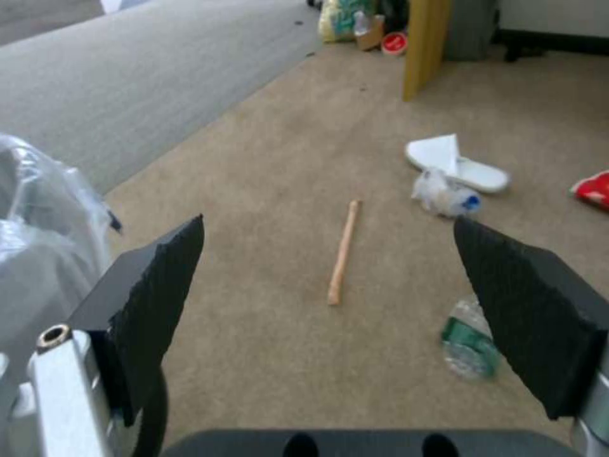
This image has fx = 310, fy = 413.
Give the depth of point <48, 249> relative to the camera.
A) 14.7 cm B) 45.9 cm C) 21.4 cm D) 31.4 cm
C)
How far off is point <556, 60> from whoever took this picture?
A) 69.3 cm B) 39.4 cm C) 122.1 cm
C)
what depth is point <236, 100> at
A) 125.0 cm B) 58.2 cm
A)
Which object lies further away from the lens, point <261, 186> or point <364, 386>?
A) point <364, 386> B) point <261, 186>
B)
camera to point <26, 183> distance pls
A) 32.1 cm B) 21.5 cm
B)
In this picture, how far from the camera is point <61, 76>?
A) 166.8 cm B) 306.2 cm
A)
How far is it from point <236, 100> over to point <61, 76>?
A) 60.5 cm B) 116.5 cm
B)
